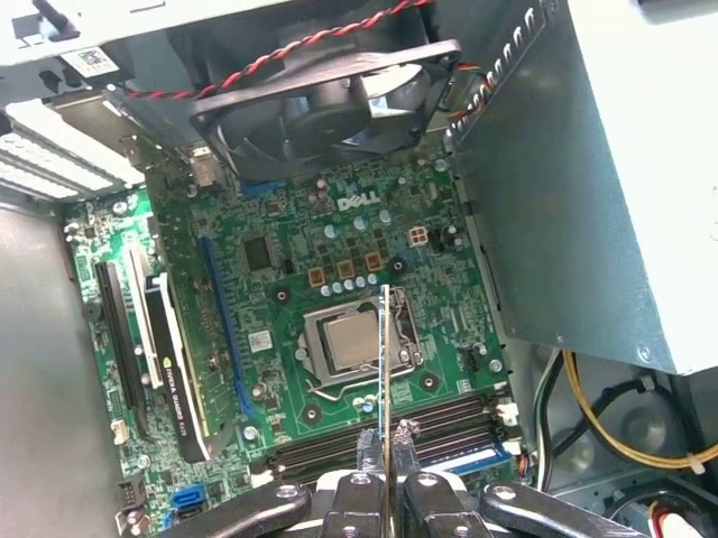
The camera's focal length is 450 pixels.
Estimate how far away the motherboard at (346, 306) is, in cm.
28.2
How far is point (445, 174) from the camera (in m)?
0.288
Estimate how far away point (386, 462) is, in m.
0.130
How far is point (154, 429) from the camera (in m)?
0.270
